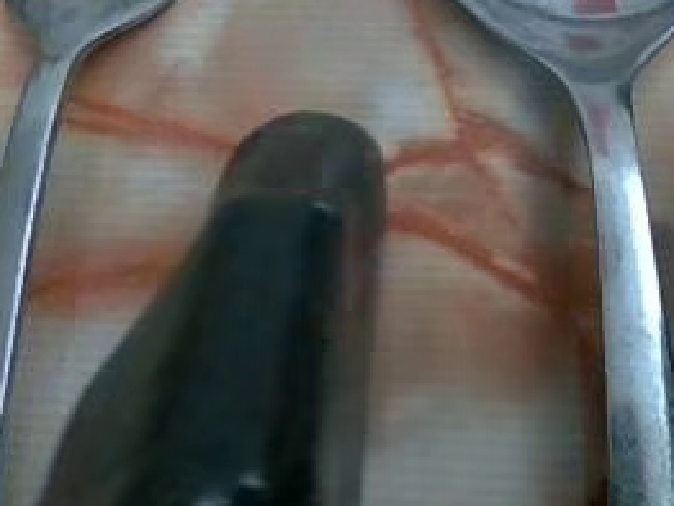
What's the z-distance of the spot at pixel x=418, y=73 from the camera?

It's about 11.2 cm away.

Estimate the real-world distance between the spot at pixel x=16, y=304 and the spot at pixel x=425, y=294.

It's about 4.2 cm.

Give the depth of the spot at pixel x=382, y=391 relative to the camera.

Roughly 11.0 cm.

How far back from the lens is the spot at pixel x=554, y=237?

Roughly 10.4 cm.

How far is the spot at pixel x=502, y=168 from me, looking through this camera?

10.7 cm from the camera.

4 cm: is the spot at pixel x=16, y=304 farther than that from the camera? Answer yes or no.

yes

